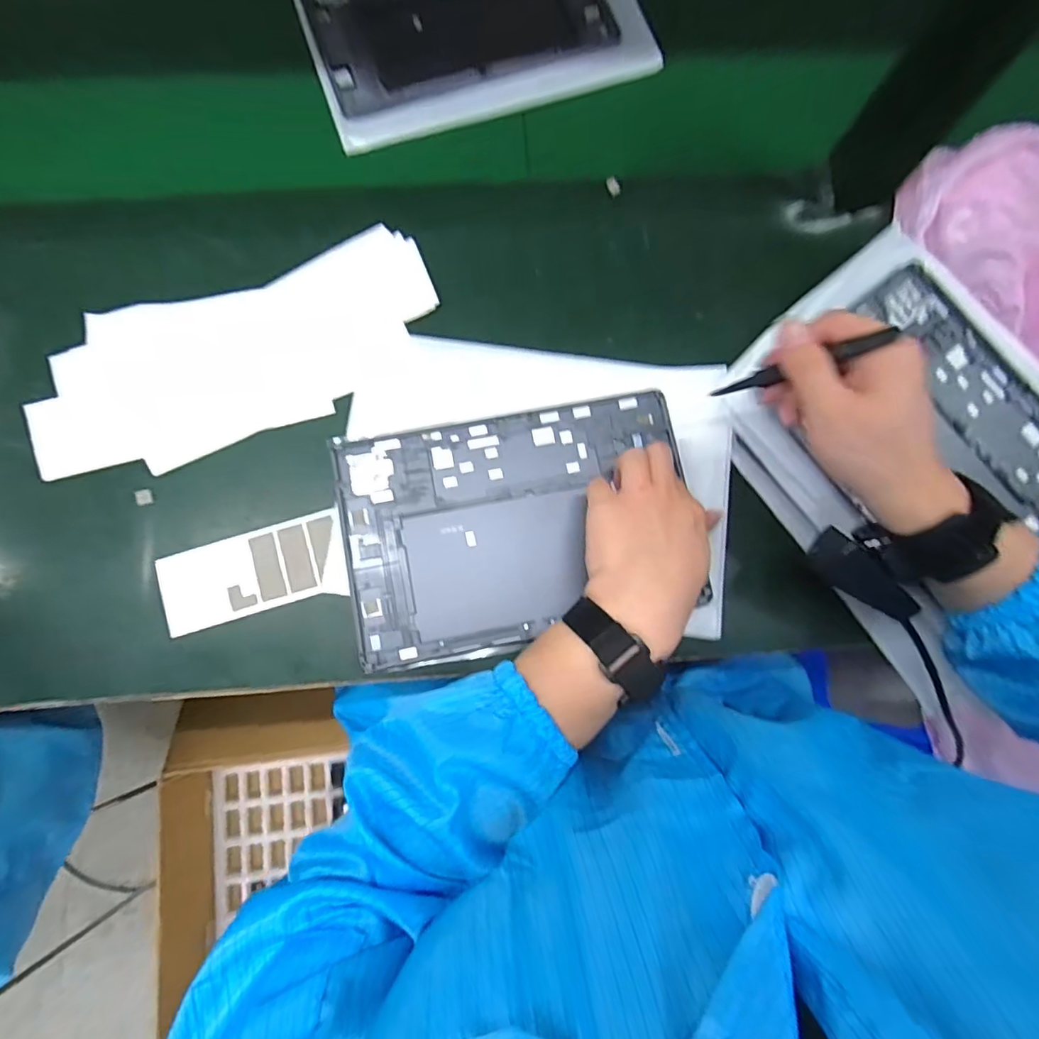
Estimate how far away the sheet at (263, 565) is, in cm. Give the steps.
Opposite edges: (160, 597), (344, 551)
Physical size: about 13.8 cm
Apparent size = sqrt((344 - 160)^2 + (597 - 551)^2) = 190 px
Focal length: about 550 px
Distance from the camera = focal length * physical size / apparent size = 550 * 13.8 / 190 = 39.9 cm
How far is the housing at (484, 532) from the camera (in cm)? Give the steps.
Opposite edges: (339, 522), (680, 467)
Physical size: about 25.8 cm
Apparent size = sqrt((680 - 339)^2 + (522 - 467)^2) = 345 px
Distance from the camera = focal length * physical size / apparent size = 550 * 25.8 / 345 = 41.1 cm
